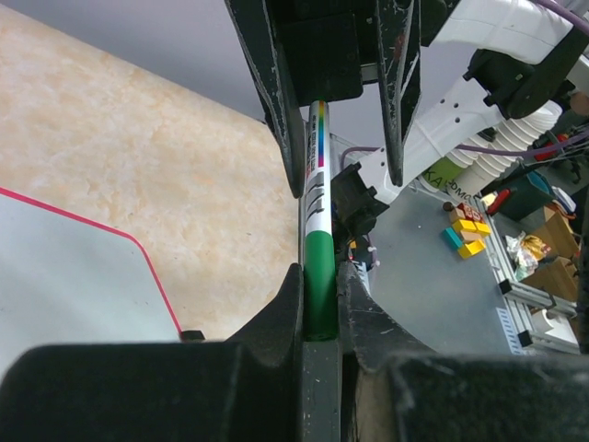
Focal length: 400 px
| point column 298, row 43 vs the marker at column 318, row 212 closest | The marker at column 318, row 212. |
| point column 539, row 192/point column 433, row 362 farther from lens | Point column 539, row 192. |
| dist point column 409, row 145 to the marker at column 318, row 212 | 41.7 centimeters. |
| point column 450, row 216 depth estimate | 94.3 centimeters. |
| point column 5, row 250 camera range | 27.5 centimeters. |
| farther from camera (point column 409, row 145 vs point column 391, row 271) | Point column 391, row 271. |
